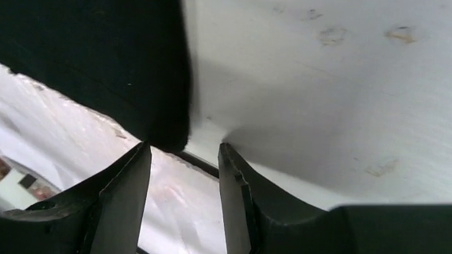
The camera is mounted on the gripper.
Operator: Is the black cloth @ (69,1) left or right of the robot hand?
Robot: left
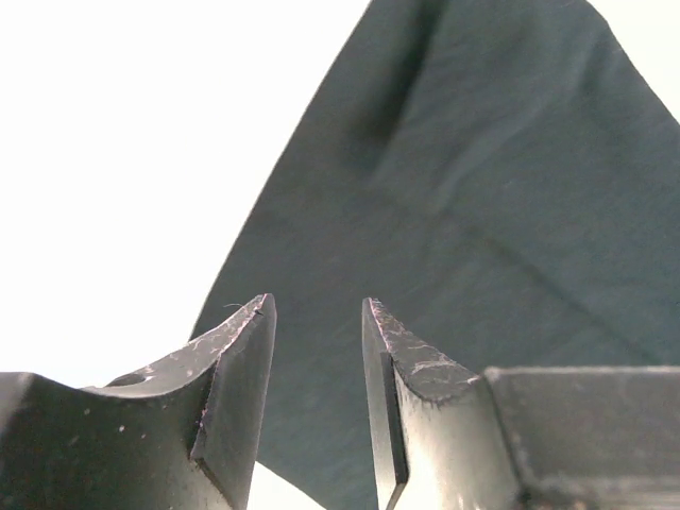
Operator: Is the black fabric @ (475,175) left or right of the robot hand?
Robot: right
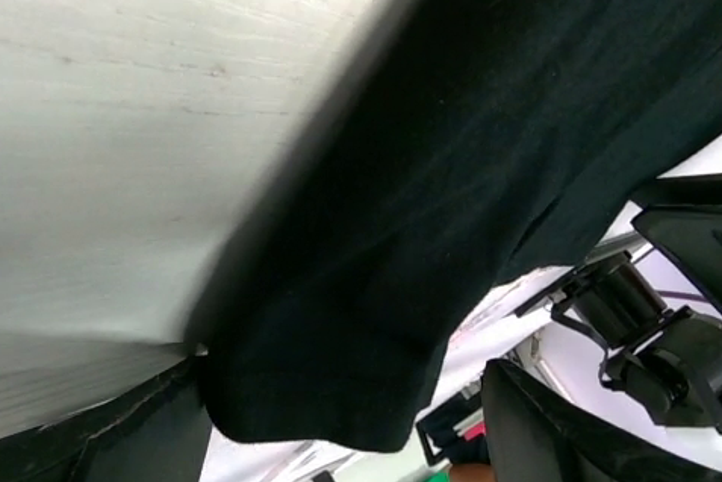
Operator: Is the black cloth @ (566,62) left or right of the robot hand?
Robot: right
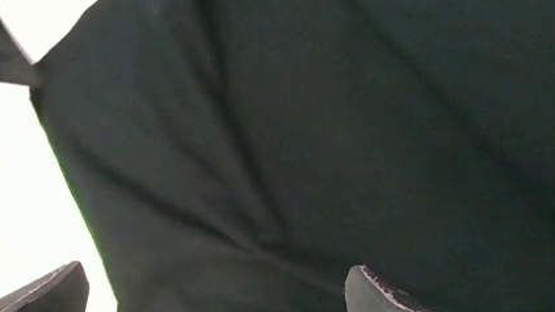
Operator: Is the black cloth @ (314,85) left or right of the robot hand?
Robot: right
